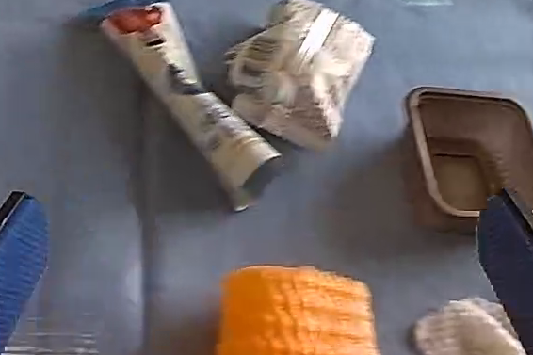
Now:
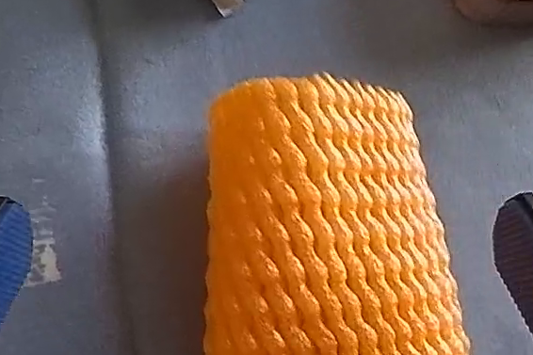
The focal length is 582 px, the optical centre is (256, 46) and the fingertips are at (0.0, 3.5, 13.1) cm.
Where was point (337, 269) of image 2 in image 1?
out of view
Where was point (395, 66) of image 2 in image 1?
[362, 262]
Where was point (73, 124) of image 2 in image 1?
[119, 276]
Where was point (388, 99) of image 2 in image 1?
[354, 286]
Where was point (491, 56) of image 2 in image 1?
[438, 257]
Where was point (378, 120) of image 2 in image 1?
[345, 300]
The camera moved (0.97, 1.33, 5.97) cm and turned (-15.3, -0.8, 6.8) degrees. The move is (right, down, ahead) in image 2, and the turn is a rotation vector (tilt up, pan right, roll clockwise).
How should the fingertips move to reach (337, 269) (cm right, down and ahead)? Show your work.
In image 1: out of view, so can't triangulate
Depth ≈ 11.2 cm
Right of the camera ≈ 1.7 cm
Down from the camera ≈ 4.6 cm
Offset = (right, down, depth) − fingertips = (1.7, 4.6, 11.2) − (0.0, 3.5, 13.1) = (1.7, 1.1, -1.9) cm
Would the fingertips close on that exact spot? yes
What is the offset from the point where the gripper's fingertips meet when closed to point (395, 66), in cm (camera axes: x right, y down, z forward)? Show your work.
In image 1: (362, 262)
Lens distortion: too large to triangulate
Depth ≈ 17.2 cm
Right of the camera = (x − centre x) × depth ÷ focal length = (395 − 256) × 17.2 ÷ 582 = 4.1 cm
Down from the camera = (y − centre y) × depth ÷ focal length = (66 − 46) × 17.2 ÷ 582 = 0.6 cm
Offset = (right, down, depth) − fingertips = (4.1, 0.6, 17.2) − (0.0, 3.5, 13.1) = (4.1, -2.9, 4.1) cm
Would the fingertips close on that exact spot? no
